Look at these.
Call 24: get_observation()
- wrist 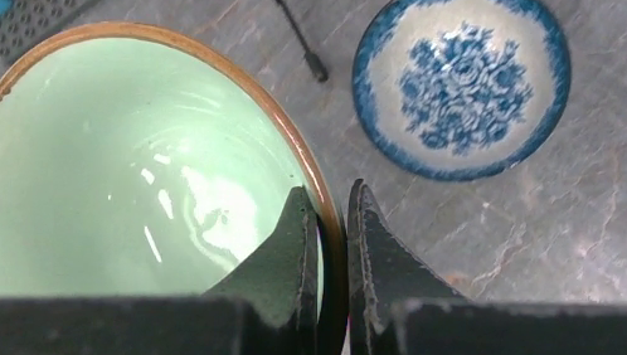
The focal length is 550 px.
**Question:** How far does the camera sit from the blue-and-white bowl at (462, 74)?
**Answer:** around 0.335 m

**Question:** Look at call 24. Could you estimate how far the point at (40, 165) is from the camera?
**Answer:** around 0.165 m

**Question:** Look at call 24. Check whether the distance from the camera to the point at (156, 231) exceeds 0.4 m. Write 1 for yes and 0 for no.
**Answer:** 0

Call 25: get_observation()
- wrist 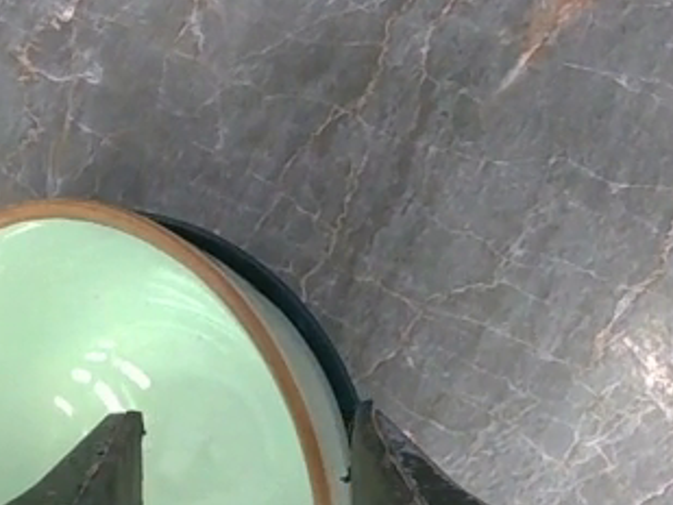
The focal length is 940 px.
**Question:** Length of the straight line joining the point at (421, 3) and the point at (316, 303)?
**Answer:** around 0.080 m

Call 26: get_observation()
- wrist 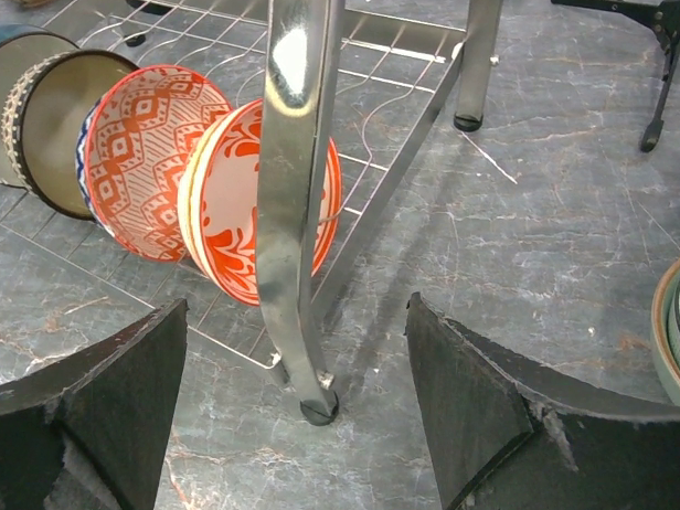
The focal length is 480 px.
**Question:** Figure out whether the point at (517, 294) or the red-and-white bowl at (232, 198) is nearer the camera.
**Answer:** the red-and-white bowl at (232, 198)

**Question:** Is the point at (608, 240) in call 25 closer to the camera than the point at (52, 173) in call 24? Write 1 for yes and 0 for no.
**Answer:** 0

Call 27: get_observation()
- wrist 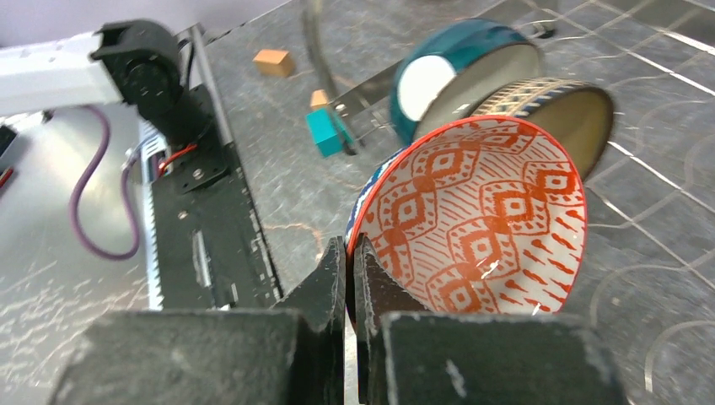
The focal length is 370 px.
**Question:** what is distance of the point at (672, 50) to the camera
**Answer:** around 0.357 m

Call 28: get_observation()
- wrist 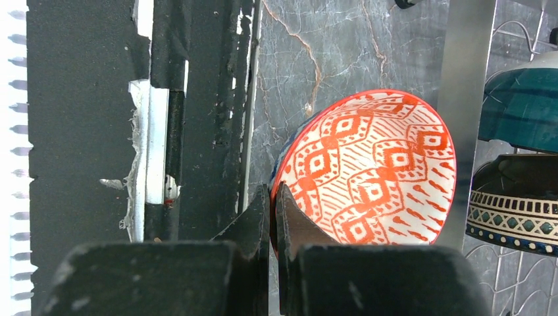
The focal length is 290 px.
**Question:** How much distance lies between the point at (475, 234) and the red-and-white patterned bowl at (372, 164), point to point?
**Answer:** around 0.105 m

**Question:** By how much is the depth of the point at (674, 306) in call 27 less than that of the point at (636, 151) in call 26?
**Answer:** 0.131 m

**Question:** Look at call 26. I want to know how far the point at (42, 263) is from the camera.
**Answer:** around 0.364 m

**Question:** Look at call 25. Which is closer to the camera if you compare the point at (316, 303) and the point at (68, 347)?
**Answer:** the point at (68, 347)

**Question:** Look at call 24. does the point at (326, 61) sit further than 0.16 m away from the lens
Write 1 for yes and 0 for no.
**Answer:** 1

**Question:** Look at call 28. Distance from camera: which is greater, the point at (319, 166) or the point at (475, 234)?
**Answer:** the point at (475, 234)

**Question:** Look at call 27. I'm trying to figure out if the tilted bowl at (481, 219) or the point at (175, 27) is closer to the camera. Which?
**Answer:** the tilted bowl at (481, 219)

